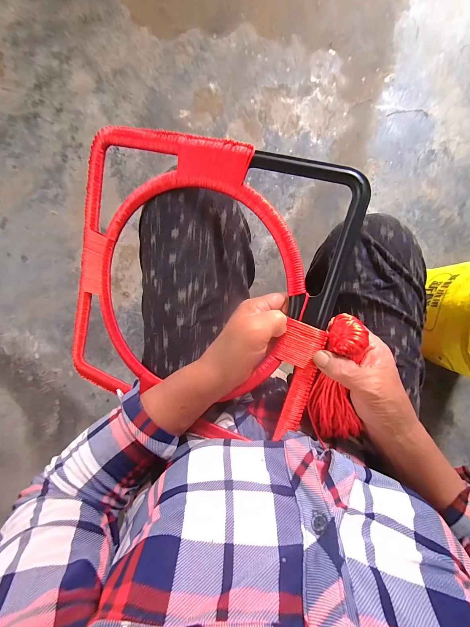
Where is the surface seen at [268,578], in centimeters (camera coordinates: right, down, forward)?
(2.2, 17.8, 17.2)

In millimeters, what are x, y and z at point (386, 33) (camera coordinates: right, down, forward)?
(412, -761, 698)

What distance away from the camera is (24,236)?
29.81 inches

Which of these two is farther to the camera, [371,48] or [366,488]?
[371,48]

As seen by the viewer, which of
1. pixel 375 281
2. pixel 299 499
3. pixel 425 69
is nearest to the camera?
pixel 299 499

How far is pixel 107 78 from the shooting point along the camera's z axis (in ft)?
2.455

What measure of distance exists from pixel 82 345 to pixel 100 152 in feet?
0.861

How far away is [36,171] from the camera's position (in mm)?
760

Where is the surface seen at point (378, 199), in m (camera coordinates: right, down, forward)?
(0.392, -0.312, 0.703)

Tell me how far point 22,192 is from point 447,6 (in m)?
1.294

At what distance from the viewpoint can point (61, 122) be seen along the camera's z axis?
75.1cm

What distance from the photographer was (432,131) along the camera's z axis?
27.36 inches

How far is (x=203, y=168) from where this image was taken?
0.908 ft

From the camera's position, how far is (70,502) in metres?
0.245

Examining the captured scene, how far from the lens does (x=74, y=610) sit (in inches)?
6.62

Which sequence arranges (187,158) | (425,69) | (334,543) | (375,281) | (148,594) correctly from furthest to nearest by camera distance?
(425,69) → (375,281) → (187,158) → (334,543) → (148,594)

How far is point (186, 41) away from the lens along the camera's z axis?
0.739 m

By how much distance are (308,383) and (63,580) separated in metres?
0.250

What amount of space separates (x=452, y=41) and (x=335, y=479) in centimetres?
110.3

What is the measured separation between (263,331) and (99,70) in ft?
3.223

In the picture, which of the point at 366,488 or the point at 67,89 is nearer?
the point at 366,488

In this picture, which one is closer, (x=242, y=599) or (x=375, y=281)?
(x=242, y=599)

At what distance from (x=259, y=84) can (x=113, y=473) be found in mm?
953
